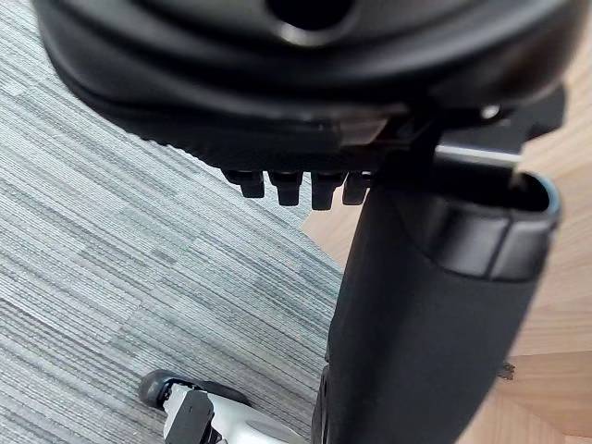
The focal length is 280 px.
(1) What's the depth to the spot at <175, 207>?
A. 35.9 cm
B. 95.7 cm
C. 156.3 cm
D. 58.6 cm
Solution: D
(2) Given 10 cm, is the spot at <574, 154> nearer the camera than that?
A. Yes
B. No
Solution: B
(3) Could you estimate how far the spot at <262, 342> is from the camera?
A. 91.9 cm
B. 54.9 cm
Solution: B
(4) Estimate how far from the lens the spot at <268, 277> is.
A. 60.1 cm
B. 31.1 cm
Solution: A
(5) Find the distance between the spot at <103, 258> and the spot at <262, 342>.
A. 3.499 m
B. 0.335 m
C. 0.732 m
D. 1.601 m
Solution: B
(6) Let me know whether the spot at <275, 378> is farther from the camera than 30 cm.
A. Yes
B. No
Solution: A
